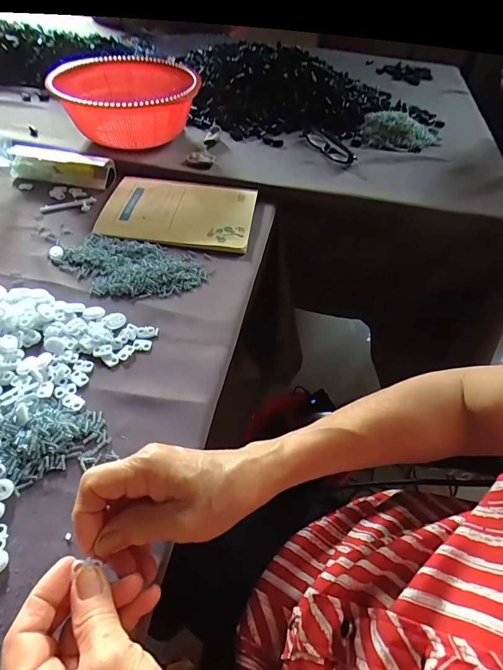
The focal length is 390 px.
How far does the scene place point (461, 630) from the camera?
0.221 metres

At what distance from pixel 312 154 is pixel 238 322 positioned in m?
0.415

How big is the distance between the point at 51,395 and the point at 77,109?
482mm

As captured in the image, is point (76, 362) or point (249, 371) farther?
point (249, 371)

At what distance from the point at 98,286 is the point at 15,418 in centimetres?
18.1

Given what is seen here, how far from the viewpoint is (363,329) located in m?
0.855

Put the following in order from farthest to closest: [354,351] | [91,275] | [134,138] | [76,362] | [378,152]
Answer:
[354,351]
[378,152]
[134,138]
[91,275]
[76,362]

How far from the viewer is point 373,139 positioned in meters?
0.728

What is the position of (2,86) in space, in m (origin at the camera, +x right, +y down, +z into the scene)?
(-0.526, -0.526, 0.824)

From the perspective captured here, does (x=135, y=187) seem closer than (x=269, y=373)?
Yes

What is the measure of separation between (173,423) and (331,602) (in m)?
0.182

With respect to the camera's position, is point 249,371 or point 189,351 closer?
point 189,351

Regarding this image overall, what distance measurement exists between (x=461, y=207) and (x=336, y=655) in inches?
27.29

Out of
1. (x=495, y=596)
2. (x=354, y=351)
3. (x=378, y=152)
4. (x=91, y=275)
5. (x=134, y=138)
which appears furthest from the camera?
(x=354, y=351)

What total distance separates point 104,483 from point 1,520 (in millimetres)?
125

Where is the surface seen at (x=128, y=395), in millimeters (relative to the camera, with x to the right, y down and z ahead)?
(-115, 56, 363)

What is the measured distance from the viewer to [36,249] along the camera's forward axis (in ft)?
1.637

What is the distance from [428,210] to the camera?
569mm

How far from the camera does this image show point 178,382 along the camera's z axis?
0.378 m

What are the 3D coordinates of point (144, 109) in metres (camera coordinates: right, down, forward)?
(-0.157, -0.331, 0.573)

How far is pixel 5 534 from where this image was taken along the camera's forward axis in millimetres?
282

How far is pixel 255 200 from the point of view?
0.582 m

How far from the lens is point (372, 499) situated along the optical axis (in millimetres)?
391
